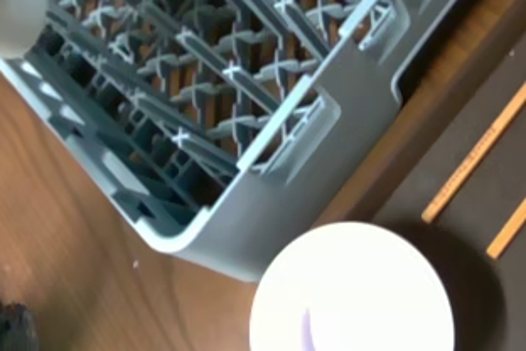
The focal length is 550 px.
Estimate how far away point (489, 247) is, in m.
0.327
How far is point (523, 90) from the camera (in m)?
0.346
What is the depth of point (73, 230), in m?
0.487
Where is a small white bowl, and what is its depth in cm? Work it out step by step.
Pixel: (351, 326)
Opposite edges: (250, 334), (452, 334)
Size in the image = 452 − 250 = 202 px
Physical size ≈ 11.8 cm
Distance = focal length × physical size / size in the image = 550 × 11.8 / 202 = 32.1 cm
